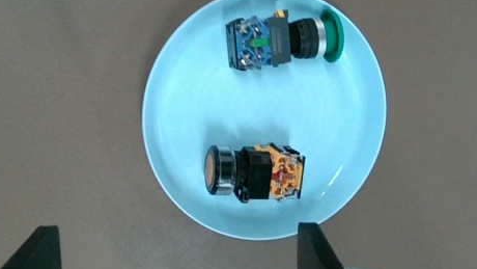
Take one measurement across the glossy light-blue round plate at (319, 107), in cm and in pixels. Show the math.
True span ≈ 18.5 cm
Opposite edges: (142, 113), (385, 113)
Apparent span = 385 − 142 = 243 px
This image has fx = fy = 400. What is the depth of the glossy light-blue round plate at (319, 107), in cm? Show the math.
Depth = focal length × true span / apparent span = 400 × 18.5 / 243 = 30.5 cm
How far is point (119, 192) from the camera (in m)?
0.295
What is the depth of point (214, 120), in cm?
30.0
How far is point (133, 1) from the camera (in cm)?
28.6
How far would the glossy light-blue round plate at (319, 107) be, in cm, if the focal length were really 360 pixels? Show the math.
Depth = focal length × true span / apparent span = 360 × 18.5 / 243 = 27.4 cm
